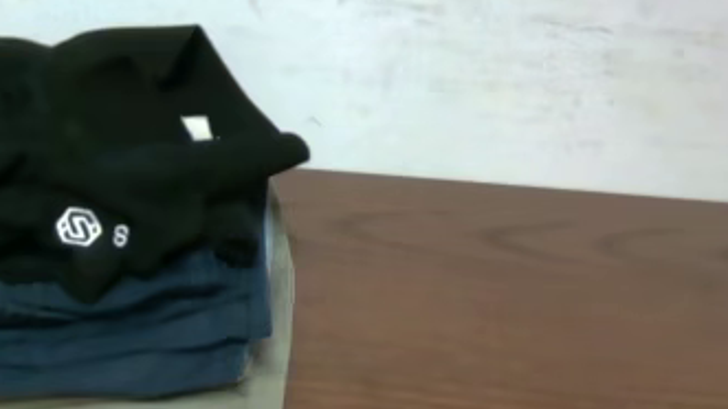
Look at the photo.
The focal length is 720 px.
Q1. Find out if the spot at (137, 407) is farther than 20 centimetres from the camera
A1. yep

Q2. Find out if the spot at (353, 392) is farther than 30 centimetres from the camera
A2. yep

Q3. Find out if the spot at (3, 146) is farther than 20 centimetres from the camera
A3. yep

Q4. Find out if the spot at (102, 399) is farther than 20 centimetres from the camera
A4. yep

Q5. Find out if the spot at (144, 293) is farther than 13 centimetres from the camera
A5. yep

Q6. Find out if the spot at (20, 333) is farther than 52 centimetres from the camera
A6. nope

